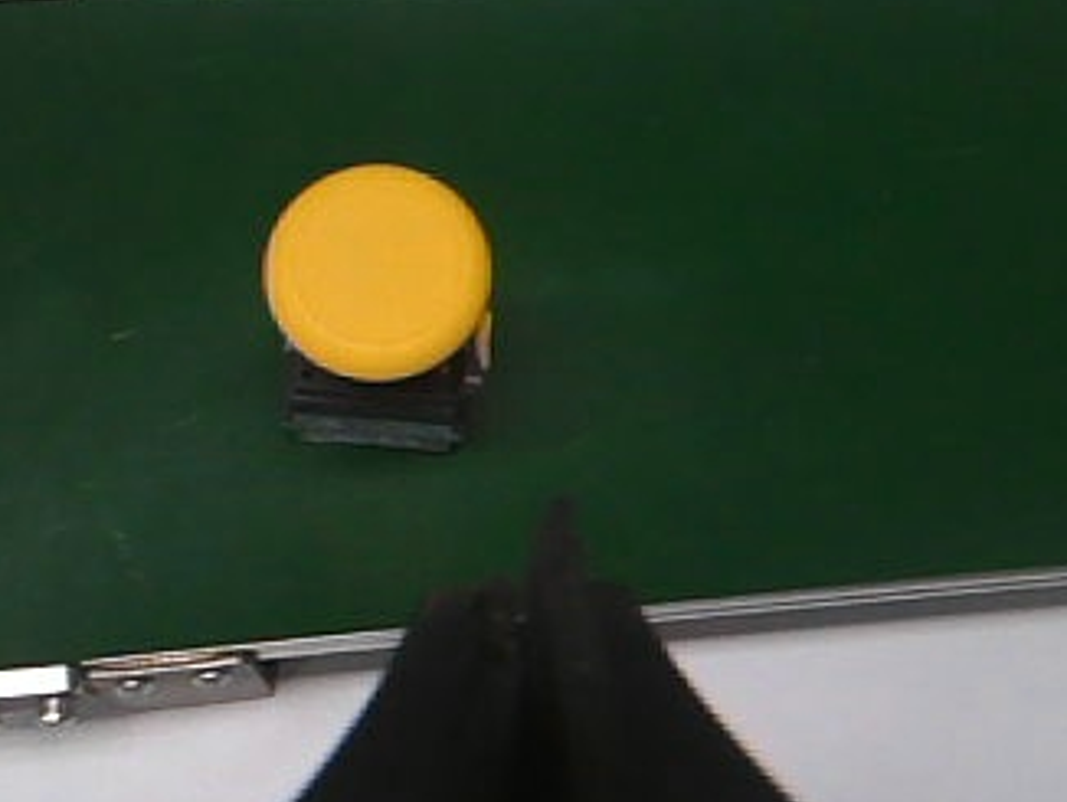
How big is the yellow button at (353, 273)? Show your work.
Physical size ~ 4.0 cm
Endpoints: (266, 273), (489, 273)
Size in pixels = 489 - 266 = 223 px
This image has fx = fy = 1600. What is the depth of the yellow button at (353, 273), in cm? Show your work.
Depth = focal length * physical size / size in pixels = 1600 * 4.0 / 223 = 28.7 cm
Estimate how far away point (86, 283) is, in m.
0.344
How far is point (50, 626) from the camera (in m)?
0.320
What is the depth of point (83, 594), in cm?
32.3
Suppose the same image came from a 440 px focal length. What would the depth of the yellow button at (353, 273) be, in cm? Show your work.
Depth = focal length * physical size / size in pixels = 440 * 4.0 / 223 = 7.9 cm
